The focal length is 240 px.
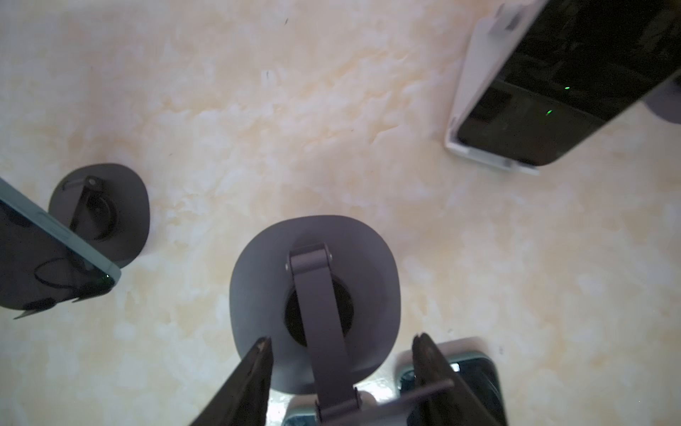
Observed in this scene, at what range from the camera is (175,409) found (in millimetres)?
177

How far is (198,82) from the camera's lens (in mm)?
200

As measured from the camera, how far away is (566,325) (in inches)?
6.96

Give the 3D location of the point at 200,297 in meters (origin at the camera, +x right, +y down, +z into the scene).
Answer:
(-0.106, 0.060, 0.184)

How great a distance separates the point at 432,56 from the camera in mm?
198

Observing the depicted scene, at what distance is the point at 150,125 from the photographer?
0.646 feet

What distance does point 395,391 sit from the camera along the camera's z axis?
0.175 meters

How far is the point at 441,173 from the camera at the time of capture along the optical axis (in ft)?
0.618

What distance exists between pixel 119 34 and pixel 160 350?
0.814 ft

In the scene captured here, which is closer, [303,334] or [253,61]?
[303,334]

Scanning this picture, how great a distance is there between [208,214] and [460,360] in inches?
8.35

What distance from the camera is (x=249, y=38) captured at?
202 millimetres

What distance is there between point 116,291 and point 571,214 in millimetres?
358

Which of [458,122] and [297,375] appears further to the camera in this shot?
[458,122]

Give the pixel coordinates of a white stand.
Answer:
(475, 84)

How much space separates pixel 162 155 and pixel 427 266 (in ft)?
0.744

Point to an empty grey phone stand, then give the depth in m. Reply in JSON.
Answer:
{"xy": [258, 280], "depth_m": 0.110}

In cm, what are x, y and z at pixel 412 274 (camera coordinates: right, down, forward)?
(5.6, 4.3, 18.2)
